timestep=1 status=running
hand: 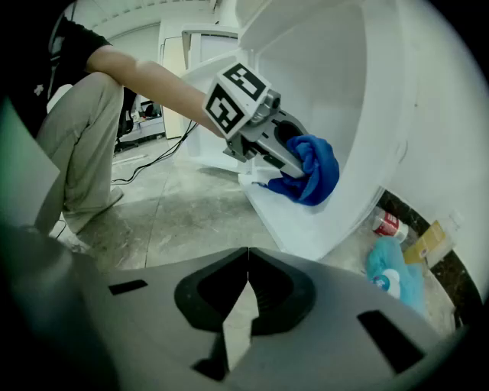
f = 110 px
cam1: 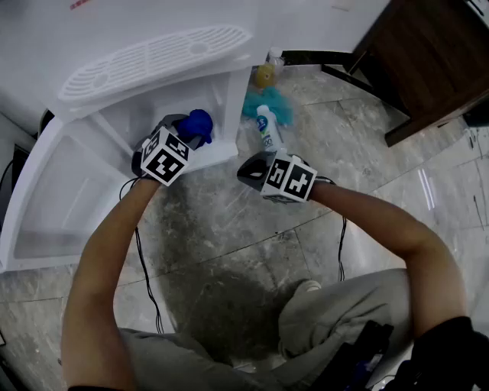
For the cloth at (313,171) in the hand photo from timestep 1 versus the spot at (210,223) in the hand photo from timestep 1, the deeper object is the spot at (210,223) in the hand photo from timestep 1.
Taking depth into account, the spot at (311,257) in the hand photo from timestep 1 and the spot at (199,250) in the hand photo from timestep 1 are 8 inches apart.
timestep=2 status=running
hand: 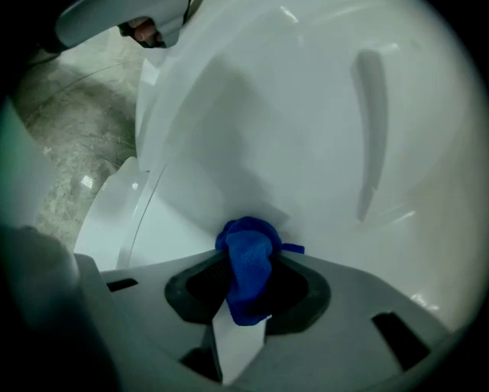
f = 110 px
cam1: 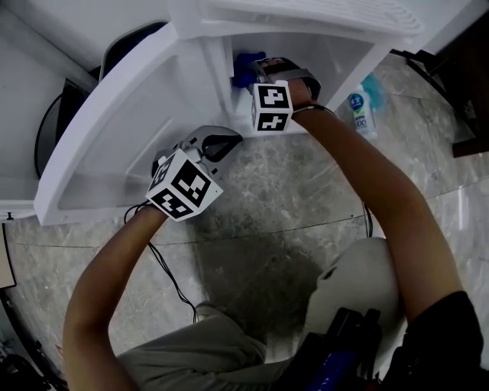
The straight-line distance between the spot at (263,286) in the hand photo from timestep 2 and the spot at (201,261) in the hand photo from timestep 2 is 2 inches.
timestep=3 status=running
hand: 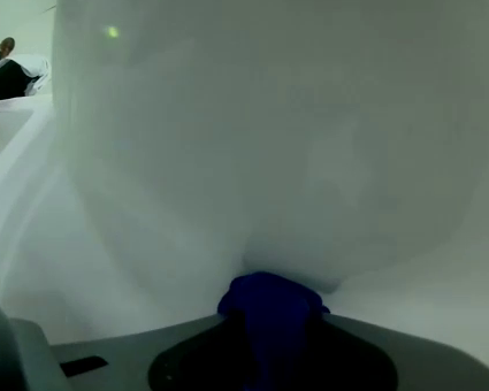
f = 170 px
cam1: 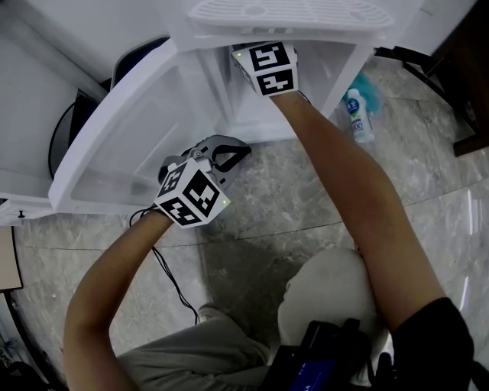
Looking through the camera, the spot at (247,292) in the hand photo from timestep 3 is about 4 inches away.
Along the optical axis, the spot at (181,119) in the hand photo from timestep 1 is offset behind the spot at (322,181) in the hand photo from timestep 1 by 8 inches.
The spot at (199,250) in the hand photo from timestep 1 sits 8 inches from the camera.
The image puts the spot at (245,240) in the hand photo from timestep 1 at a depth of 9 inches.
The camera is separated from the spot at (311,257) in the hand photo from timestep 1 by 6 inches.
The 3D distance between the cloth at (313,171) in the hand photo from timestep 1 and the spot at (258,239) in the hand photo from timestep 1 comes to 6 inches.
